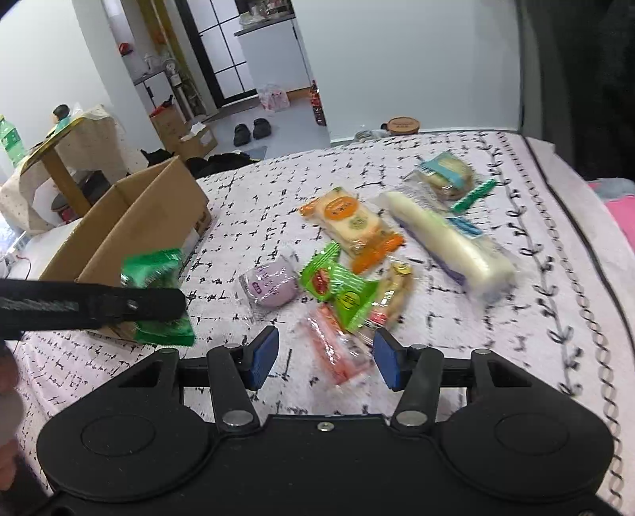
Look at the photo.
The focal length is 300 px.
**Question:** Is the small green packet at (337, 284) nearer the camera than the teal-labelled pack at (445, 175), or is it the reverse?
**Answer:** the small green packet

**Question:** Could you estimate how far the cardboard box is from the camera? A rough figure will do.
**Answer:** 9 inches

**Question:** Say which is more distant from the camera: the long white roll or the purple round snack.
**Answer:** the purple round snack

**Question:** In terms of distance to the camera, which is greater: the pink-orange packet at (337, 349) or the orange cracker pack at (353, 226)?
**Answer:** the orange cracker pack

